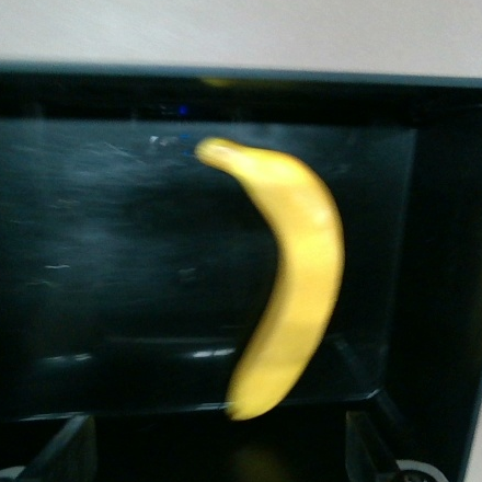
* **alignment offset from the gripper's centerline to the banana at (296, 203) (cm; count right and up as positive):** [4, 9]
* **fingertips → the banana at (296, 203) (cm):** 13
